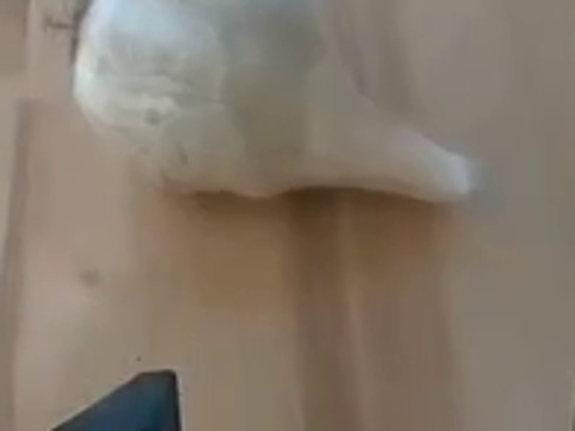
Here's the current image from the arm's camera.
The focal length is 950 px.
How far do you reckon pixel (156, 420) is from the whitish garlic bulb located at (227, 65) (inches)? 2.6 inches
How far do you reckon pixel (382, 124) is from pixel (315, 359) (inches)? 1.6 inches
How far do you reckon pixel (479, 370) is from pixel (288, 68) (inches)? 2.1 inches
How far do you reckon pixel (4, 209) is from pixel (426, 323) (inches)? 3.0 inches
